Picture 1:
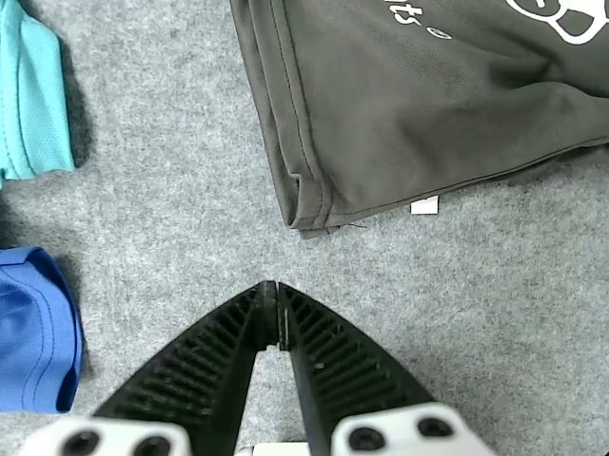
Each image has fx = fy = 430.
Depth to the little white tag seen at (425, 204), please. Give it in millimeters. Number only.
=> 224
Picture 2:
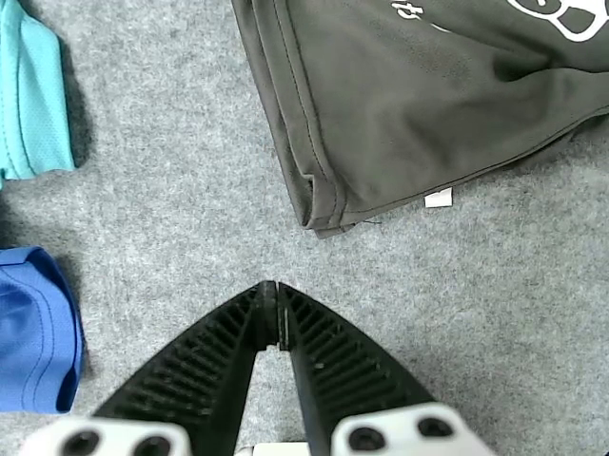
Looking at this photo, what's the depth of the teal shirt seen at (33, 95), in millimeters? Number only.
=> 201
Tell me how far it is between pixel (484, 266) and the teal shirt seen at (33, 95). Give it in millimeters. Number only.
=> 236
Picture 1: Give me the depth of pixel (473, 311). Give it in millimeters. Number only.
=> 231
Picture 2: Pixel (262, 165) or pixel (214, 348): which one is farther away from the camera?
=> pixel (262, 165)
